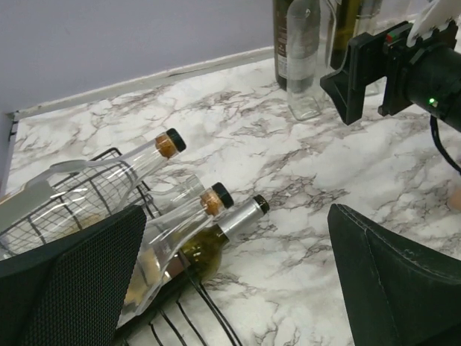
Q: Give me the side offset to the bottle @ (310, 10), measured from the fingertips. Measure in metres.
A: right: 0.091 m
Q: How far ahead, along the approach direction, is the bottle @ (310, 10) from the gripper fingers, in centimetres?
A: 36.6 cm
